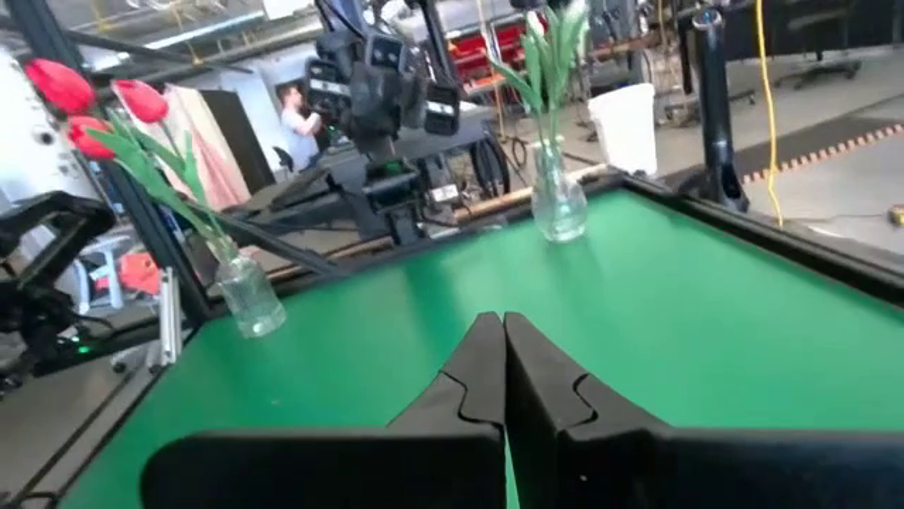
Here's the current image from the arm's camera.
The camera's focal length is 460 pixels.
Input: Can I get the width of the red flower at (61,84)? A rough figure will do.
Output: 3 cm
